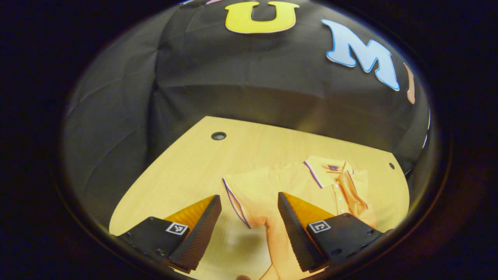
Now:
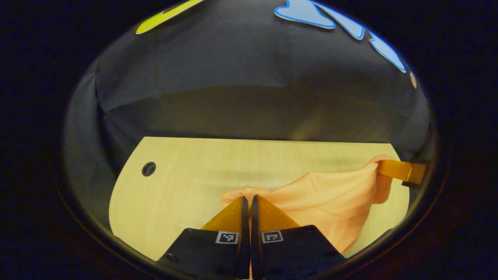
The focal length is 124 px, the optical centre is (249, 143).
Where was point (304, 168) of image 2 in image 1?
[330, 151]
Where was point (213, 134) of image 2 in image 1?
[274, 126]
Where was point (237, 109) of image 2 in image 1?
[296, 111]
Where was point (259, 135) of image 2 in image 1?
[304, 130]
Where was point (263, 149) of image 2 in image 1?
[306, 138]
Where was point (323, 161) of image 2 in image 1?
[341, 150]
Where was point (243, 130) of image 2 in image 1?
[296, 125]
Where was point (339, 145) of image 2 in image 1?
[351, 144]
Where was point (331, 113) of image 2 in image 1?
[346, 121]
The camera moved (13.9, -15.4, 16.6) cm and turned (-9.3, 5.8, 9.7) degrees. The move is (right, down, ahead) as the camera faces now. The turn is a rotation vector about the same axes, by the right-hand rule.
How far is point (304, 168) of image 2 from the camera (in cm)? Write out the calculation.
Same point in image 1: (330, 151)
Lens distortion: too large to triangulate
Estimated depth ≈ 27.5 cm
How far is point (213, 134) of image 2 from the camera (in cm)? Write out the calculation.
Same point in image 1: (274, 126)
Lens distortion: small
With the camera's turn undone = (274, 126) rotated by (9.3, -5.8, -9.7) degrees = (257, 102)
Disparity in x = 257 - 213 = 44 px
Pixels from centre = 257 - 249 = 8 px
Depth = (focal length · move right - pixels from centre · move ahead) / disparity = (124 · 13.9 - 8 · 16.6) / 44 = (1723.6 - 132.8) / 44 = 1590.8 / 44 = 36.2 cm
